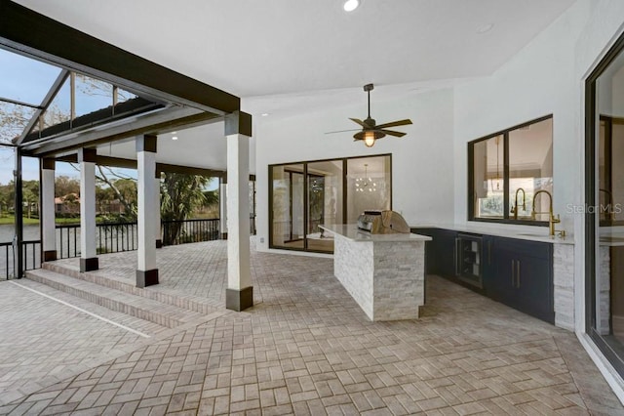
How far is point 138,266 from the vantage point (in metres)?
4.79

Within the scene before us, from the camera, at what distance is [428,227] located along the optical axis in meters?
5.39

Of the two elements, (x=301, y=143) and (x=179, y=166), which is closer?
(x=301, y=143)

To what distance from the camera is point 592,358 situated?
245 centimetres

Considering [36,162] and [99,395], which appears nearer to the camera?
[99,395]

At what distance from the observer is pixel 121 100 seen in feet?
14.9

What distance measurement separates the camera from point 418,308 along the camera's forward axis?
11.5 feet

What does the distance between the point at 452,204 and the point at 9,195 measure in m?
9.16

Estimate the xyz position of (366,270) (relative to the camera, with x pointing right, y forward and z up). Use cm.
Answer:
(64, 354, -74)

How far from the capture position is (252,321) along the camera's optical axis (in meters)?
3.31

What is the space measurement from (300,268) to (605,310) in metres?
4.44

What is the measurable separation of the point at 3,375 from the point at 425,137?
22.3 ft

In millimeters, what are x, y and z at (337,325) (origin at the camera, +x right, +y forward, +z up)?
(276, 3195, -1255)

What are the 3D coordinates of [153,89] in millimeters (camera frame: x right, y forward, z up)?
(-1496, 2826, 1119)

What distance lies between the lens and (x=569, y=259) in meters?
3.04

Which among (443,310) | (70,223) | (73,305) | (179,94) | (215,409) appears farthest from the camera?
(70,223)

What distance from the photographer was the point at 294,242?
7.77 m

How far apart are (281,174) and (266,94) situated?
12.0 feet

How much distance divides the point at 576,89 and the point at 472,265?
2571mm

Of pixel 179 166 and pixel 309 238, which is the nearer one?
pixel 309 238

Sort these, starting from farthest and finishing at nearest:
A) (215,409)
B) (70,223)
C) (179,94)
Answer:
(70,223)
(179,94)
(215,409)

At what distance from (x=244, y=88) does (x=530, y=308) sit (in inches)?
167

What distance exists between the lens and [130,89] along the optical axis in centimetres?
299
